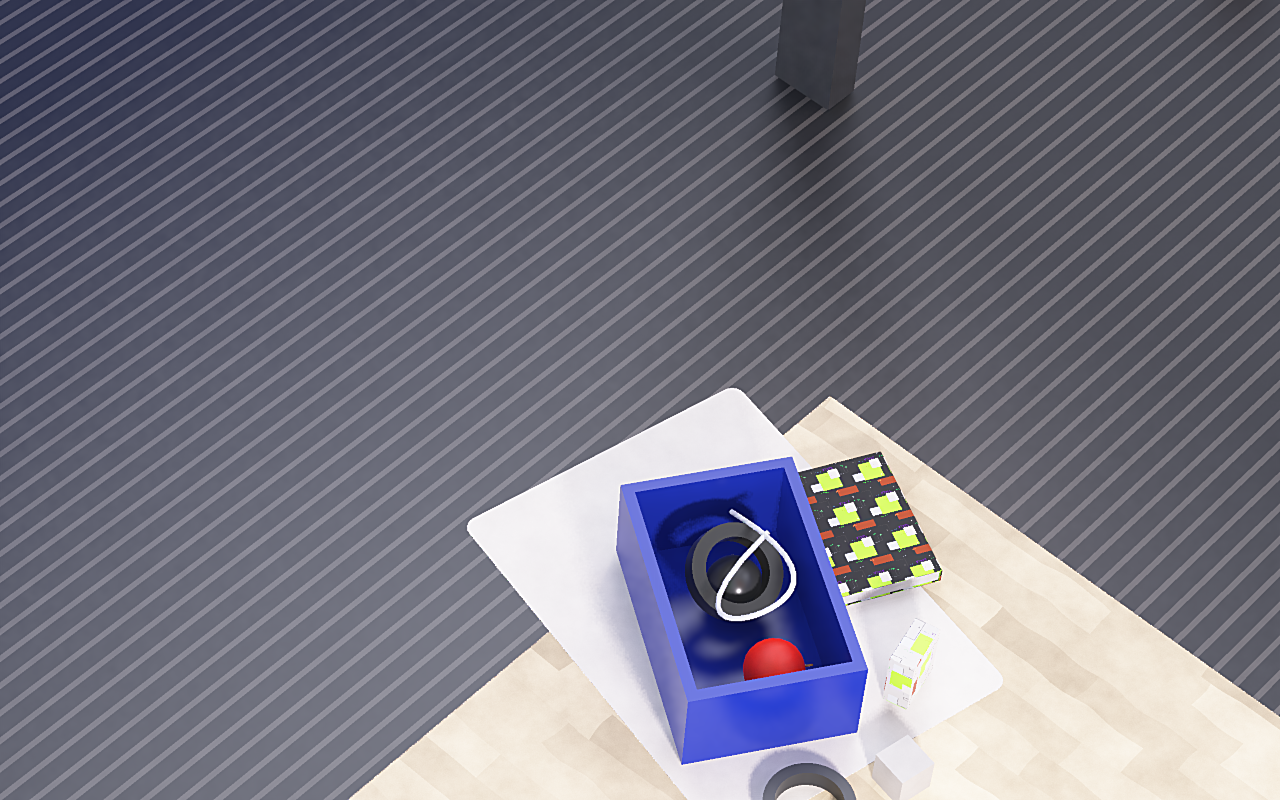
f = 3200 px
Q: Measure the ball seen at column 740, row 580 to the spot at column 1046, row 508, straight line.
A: 1.27 m
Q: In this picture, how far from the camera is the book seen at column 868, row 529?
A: 3.67 m
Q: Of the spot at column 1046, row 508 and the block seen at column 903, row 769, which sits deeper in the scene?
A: the spot at column 1046, row 508
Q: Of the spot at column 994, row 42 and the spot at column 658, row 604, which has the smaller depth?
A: the spot at column 658, row 604
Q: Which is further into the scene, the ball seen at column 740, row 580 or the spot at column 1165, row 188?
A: the spot at column 1165, row 188
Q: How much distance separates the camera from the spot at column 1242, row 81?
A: 5.33 m
